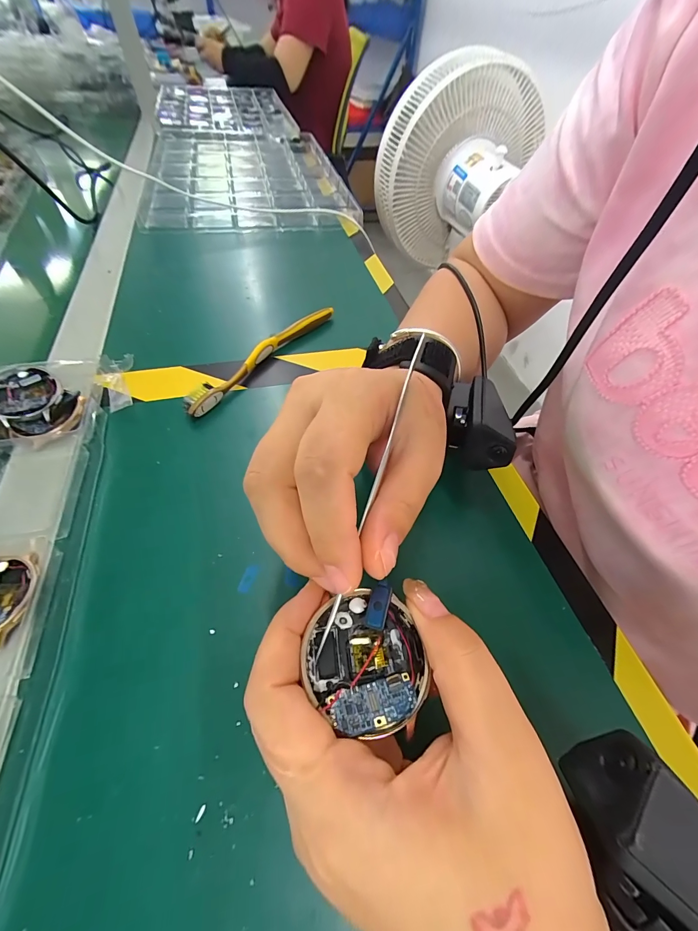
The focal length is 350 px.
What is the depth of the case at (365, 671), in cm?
12.0
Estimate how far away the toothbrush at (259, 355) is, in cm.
30.6
